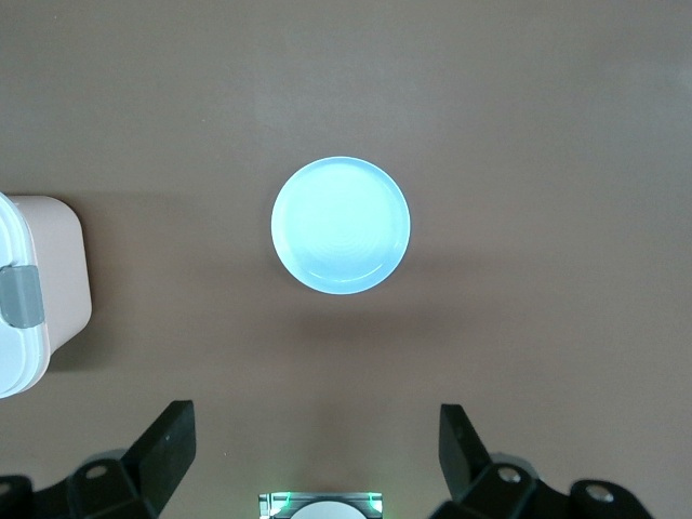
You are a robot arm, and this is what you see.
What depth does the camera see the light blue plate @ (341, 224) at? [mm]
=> 572 mm.
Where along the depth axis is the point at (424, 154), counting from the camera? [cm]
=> 55.6 cm.
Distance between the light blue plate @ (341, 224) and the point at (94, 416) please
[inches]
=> 18.9 in.
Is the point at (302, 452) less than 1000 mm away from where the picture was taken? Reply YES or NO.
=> YES.
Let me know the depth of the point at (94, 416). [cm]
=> 63.4 cm.
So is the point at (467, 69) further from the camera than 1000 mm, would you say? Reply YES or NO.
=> NO.
